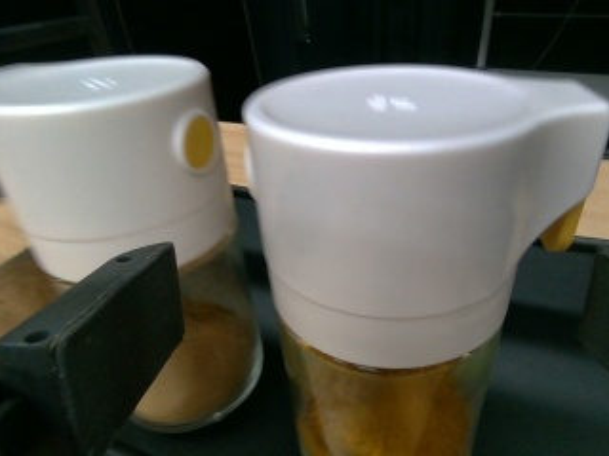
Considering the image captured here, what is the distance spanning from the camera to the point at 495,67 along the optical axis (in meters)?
1.339

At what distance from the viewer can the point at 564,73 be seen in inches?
52.78

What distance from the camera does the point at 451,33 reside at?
1360 millimetres

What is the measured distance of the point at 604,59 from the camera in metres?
1.296

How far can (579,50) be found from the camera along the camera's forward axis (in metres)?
1.296

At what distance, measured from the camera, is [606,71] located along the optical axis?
1.311 metres

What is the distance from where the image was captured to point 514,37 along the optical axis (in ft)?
4.223
